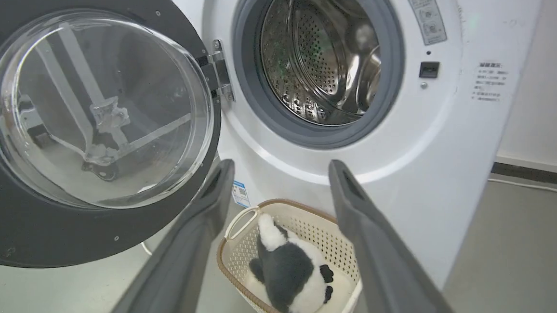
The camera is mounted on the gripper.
How far is the spot at (283,228) from me, looking through this camera?
Answer:
65.3 cm
Distance of the spot at (295,240) from camera < 30 cm? True or false?
Answer:
false
Estimate the camera's range to the spot at (527,134).
Answer:
68.1 cm
